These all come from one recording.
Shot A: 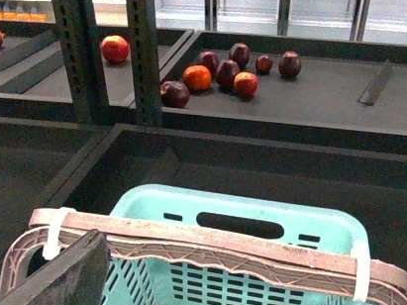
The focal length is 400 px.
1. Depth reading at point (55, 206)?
67.2 centimetres.
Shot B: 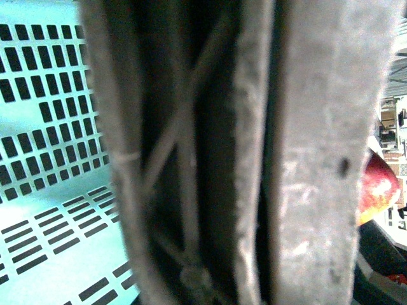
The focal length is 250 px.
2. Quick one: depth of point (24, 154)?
25.3 centimetres.
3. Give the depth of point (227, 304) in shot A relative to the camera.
53.5 centimetres.
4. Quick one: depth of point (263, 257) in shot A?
25.1 centimetres.
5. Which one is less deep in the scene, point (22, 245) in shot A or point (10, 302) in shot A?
Point (10, 302) in shot A.
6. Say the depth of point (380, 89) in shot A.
122.3 centimetres.
